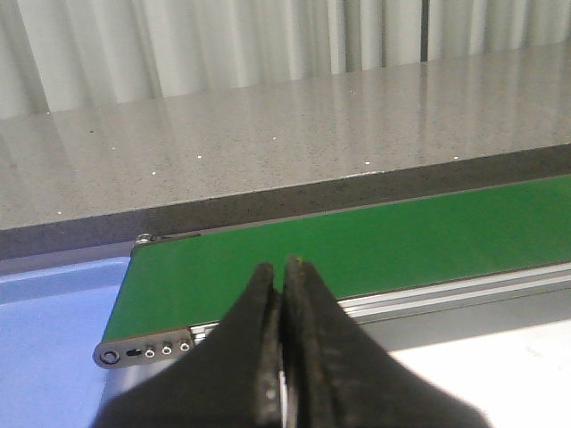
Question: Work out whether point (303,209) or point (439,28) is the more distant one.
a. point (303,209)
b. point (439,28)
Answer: b

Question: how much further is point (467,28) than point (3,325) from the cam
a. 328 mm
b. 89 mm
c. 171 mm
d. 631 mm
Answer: d

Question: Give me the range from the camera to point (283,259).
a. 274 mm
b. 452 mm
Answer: b

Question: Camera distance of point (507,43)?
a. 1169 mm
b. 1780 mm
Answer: a

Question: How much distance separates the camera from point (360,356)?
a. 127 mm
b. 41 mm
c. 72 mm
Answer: c

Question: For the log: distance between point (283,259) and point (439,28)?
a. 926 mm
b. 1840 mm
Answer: a

